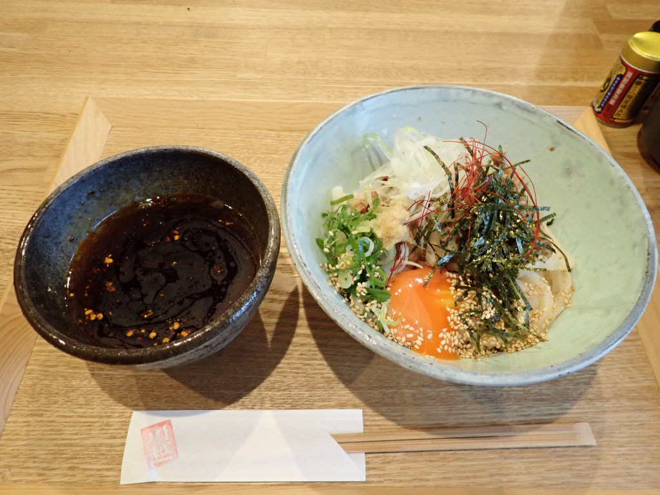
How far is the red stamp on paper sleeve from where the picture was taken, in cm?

around 23.8 cm

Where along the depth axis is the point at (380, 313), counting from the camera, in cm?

around 25.6 cm

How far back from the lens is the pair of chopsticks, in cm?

around 24.5 cm

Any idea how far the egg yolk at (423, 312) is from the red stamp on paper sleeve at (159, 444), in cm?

around 14.6 cm

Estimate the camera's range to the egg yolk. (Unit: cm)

around 26.0 cm

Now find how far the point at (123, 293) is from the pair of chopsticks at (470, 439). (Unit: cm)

around 18.7 cm

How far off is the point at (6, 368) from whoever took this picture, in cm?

around 25.8 cm

